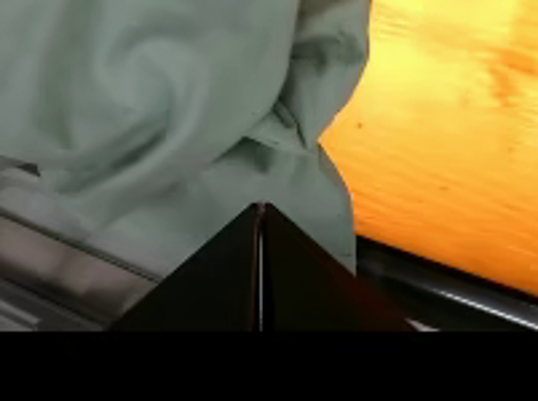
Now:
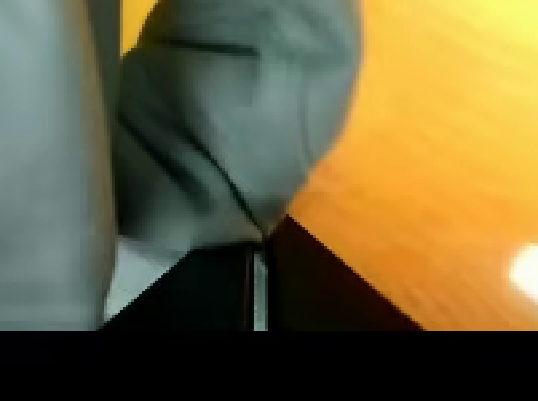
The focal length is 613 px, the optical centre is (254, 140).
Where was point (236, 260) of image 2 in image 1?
on the gripper
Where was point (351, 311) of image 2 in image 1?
on the gripper
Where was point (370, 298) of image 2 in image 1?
on the gripper
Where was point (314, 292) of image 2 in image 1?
on the gripper
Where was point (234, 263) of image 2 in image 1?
on the gripper
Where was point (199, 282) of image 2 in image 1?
on the gripper
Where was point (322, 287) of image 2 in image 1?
on the gripper
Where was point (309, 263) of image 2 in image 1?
on the gripper
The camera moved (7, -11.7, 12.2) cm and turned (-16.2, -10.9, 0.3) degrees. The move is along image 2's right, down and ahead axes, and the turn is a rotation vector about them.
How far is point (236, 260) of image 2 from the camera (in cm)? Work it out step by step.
In image 1: it moves with the camera, so can't triangulate
Depth ~ 12.9 cm
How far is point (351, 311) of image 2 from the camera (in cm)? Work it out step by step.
In image 1: it moves with the camera, so can't triangulate
Depth ~ 10.7 cm
